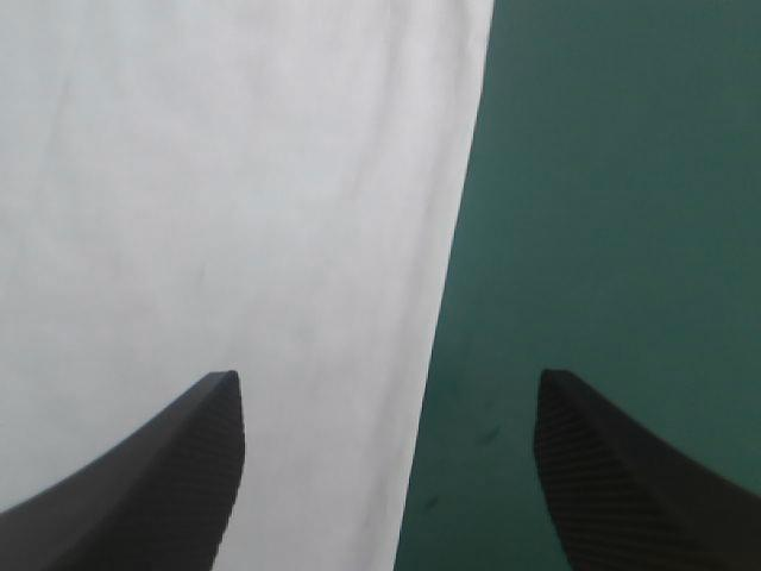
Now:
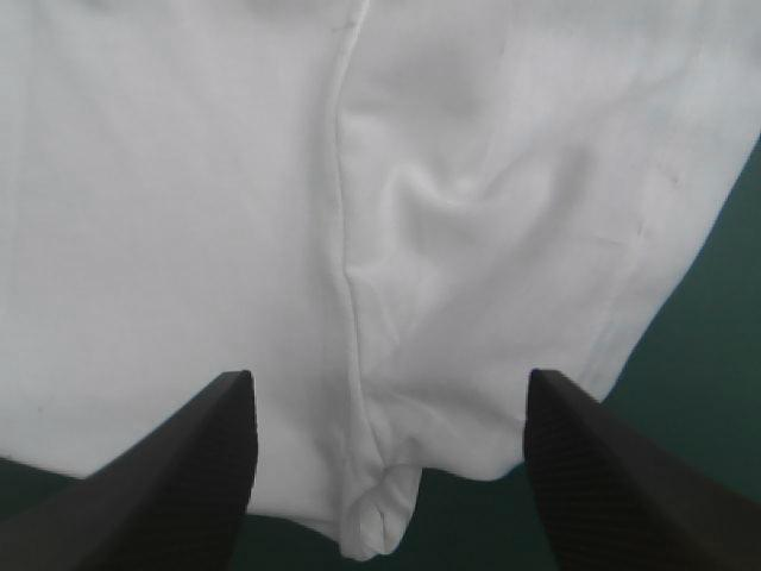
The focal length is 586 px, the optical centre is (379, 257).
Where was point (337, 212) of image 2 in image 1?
[281, 288]
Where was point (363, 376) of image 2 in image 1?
[304, 429]
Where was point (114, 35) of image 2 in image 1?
[83, 146]
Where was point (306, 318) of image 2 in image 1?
[253, 381]
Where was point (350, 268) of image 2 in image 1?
[292, 334]
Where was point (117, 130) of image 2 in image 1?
[78, 224]
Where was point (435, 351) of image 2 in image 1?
[366, 399]
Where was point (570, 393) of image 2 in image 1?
on the gripper
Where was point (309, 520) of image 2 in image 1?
out of view
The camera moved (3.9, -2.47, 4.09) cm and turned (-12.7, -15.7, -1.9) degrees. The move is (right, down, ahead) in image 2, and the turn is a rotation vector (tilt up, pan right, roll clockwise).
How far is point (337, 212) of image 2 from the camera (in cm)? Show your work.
In image 1: (281, 288)
Lens distortion: small
Without the rotation = (281, 288) rotated by (12.7, 15.7, 1.9) degrees = (444, 156)
Disparity in x = 444 − 337 = 107 px
Pixels from centre = 444 − 379 = 65 px
Depth = (focal length × move right − pixels from centre × move ahead) / disparity = (586 × 3.9 − 65 × 4.09) / 107 = (2285.4 − 265.85) / 107 = 2019.55 / 107 = 18.9 cm
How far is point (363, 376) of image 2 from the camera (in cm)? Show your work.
In image 1: (304, 429)
Lens distortion: small
Without the rotation = (304, 429) rotated by (12.7, 15.7, 1.9) degrees = (463, 294)
Disparity in x = 463 − 363 = 100 px
Pixels from centre = 463 − 379 = 84 px
Depth = (focal length × move right − pixels from centre × move ahead) / disparity = (586 × 3.9 − 84 × 4.09) / 100 = (2285.4 − 343.56) / 100 = 1941.84 / 100 = 19.4 cm
